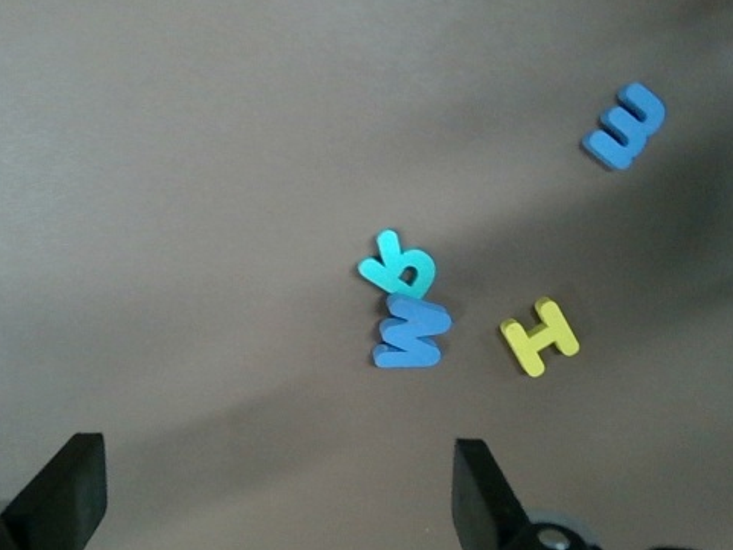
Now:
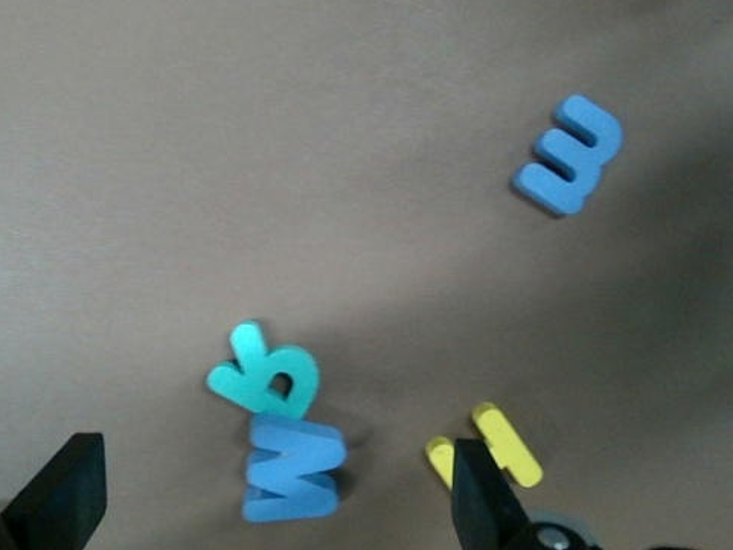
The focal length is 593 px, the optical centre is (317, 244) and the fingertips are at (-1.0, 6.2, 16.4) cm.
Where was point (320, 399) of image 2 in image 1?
[435, 287]
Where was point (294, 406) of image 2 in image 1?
[417, 289]
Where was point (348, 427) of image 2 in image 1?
[452, 306]
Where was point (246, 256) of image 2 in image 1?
[390, 183]
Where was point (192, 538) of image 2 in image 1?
[337, 376]
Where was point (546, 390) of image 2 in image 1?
[587, 291]
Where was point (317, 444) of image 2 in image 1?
[432, 315]
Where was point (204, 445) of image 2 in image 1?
[352, 313]
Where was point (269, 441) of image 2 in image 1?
[400, 311]
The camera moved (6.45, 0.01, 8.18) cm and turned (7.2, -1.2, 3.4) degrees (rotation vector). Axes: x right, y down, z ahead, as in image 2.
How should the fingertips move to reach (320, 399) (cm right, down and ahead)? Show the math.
Match in image 1: (435, 287)
Lens distortion: small
Corrected for the turn = (435, 287) rotated by (-7.2, 1.2, -3.4) degrees = (455, 356)
Disparity in x = 455 - 320 = 135 px
Pixels from centre = 455 - 317 = 138 px
Depth = (focal length * move right - pixels from centre * move ahead) / disparity = (593 * 6.45 - 138 * 8.18) / 135 = (3824.85 - 1128.84) / 135 = 2696.01 / 135 = 20.0 cm
Right of the camera = (x - centre x) * depth / focal length = (320 - 317) * 20.0 / 593 = 0.1 cm
Down from the camera = (y - centre y) * depth / focal length = (399 - 244) * 20.0 / 593 = 5.2 cm
From the fingertips = (right, down, depth) - fingertips = (0.1, 5.2, 20.0) - (-1.0, 6.2, 16.4) = (1.1, -1.0, 3.6) cm
Would the fingertips close on that exact spot? no
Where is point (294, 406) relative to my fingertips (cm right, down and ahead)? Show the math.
Match in image 1: (417, 289)
Lens distortion: small
Corrected for the turn = (417, 289) rotated by (-7.2, 1.2, -3.4) degrees = (436, 359)
Disparity in x = 436 - 294 = 142 px
Pixels from centre = 436 - 317 = 119 px
Depth = (focal length * move right - pixels from centre * move ahead) / disparity = (593 * 6.45 - 119 * 8.18) / 142 = (3824.85 - 973.42) / 142 = 2851.43 / 142 = 20.1 cm
Right of the camera = (x - centre x) * depth / focal length = (294 - 317) * 20.1 / 593 = -0.8 cm
Down from the camera = (y - centre y) * depth / focal length = (406 - 244) * 20.1 / 593 = 5.5 cm
From the fingertips = (right, down, depth) - fingertips = (-0.8, 5.5, 20.1) - (-1.0, 6.2, 16.4) = (0.2, -0.7, 3.7) cm
Would the fingertips close on that exact spot? no
